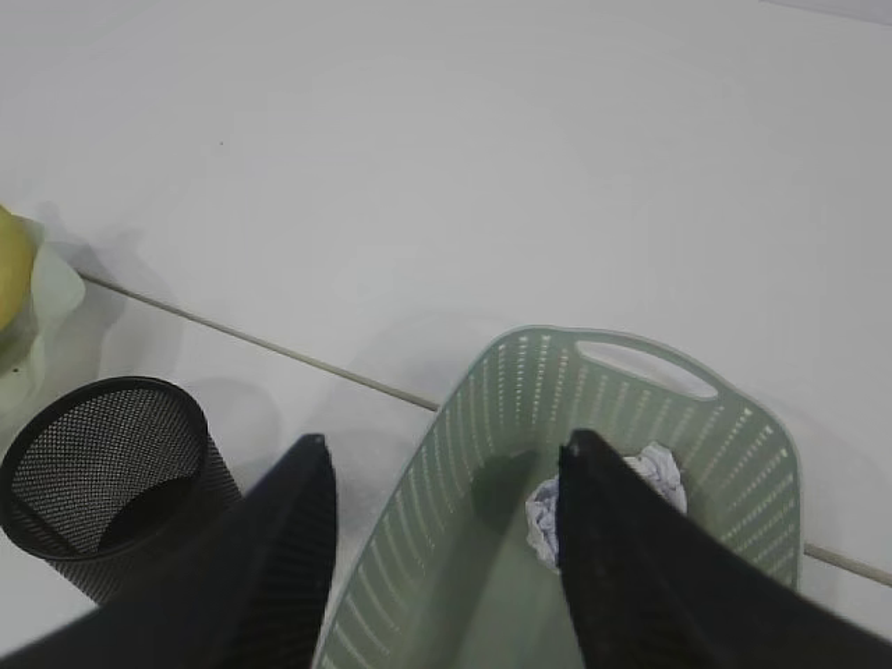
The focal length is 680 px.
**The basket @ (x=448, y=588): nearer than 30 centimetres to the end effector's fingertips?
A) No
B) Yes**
B

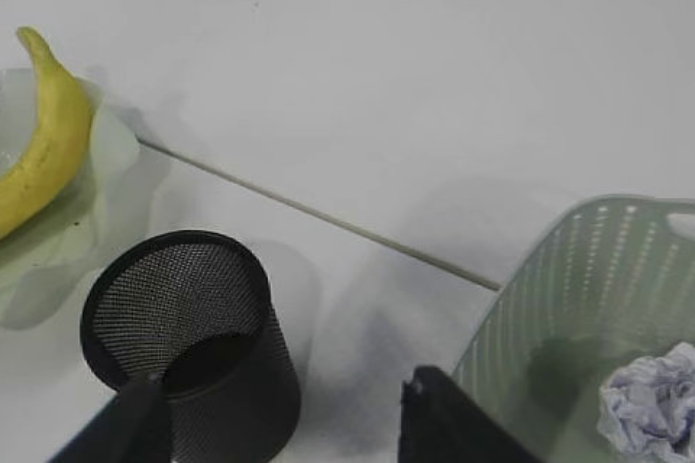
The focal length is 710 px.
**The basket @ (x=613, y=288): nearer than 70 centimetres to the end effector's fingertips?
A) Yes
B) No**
A

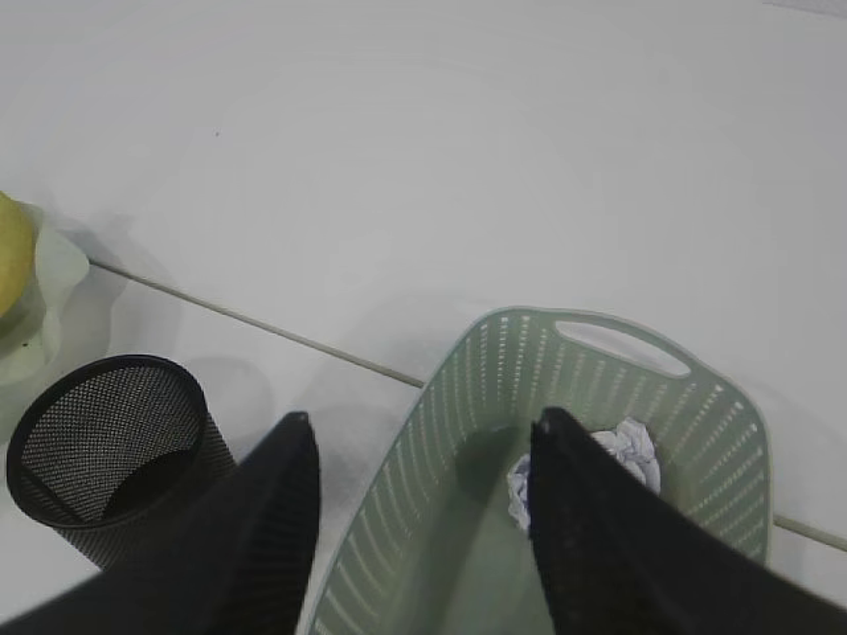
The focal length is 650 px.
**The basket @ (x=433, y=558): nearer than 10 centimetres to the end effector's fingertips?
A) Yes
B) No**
B

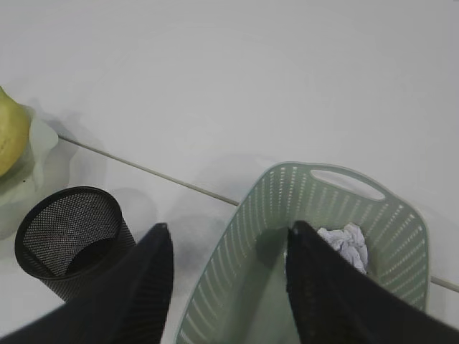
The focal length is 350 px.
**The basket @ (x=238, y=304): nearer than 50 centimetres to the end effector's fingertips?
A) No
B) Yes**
B

